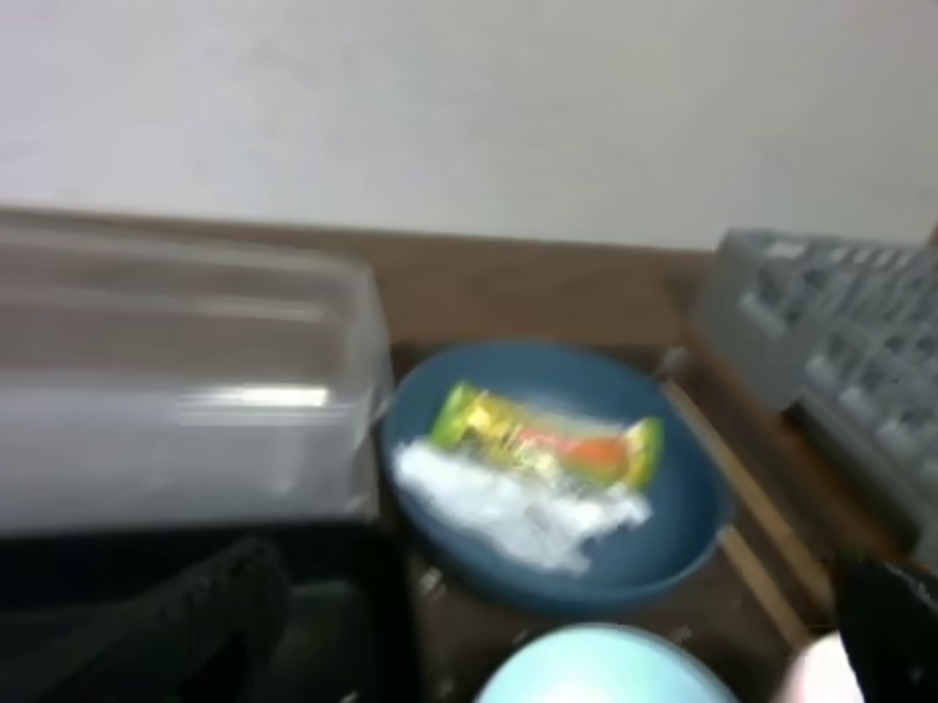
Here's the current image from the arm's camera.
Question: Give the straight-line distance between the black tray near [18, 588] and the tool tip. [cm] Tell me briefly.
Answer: The fingertips are 27.5 cm from the black tray near [18, 588].

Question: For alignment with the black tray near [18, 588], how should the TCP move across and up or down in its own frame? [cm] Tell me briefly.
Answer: You'd move 21.7 cm left and 12.5 cm down.

